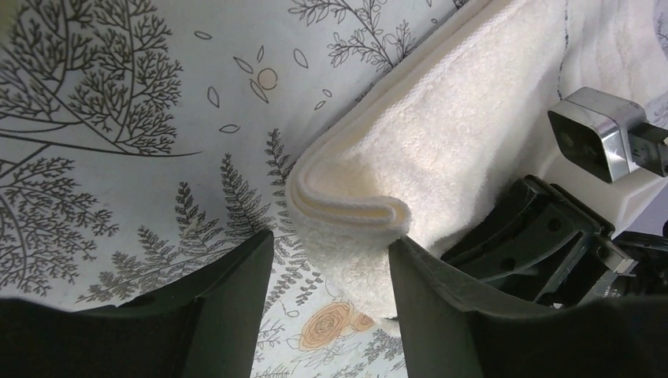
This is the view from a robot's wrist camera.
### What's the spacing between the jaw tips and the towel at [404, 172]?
roughly 4.5 centimeters

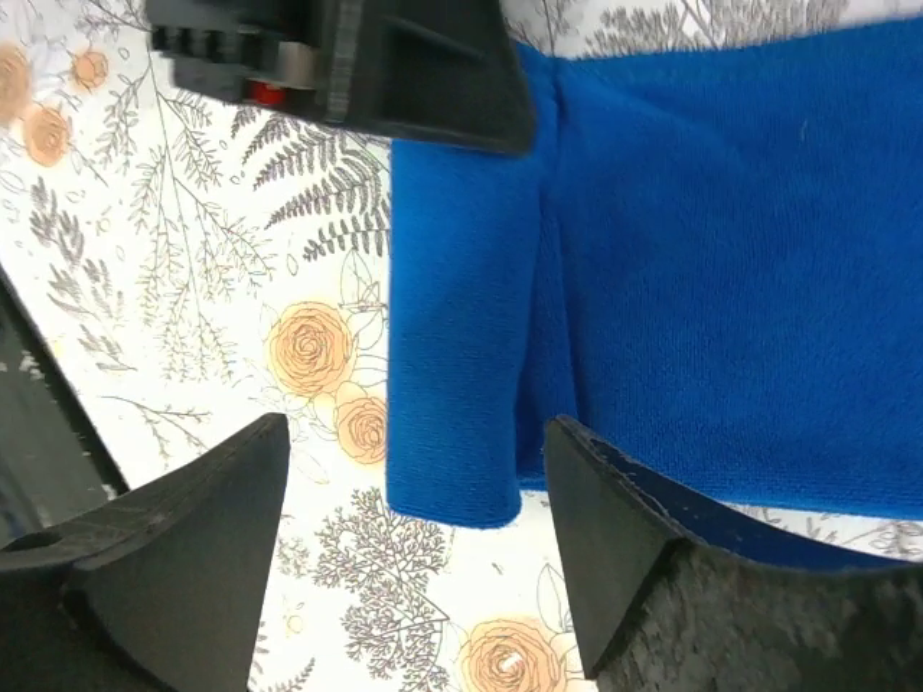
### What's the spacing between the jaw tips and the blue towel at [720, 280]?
roughly 12.2 centimeters

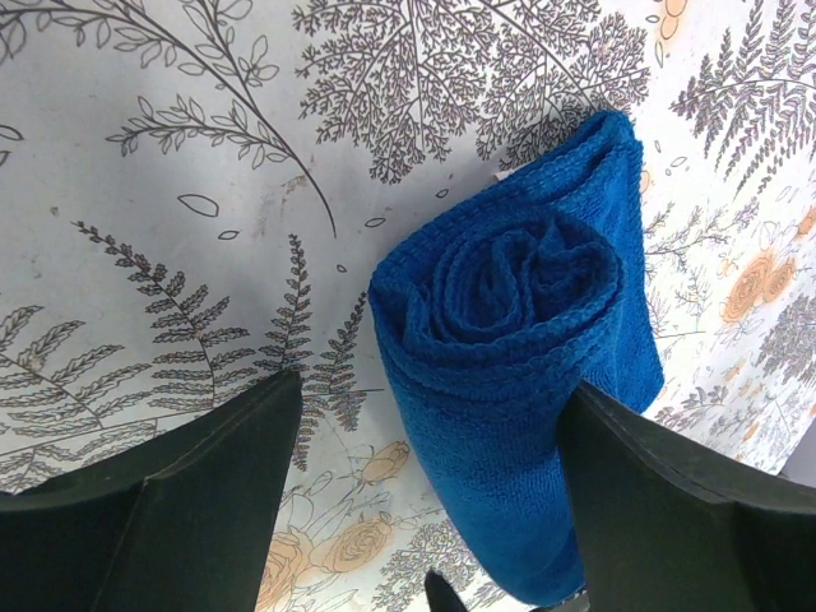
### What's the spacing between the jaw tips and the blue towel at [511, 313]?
roughly 3.3 centimeters

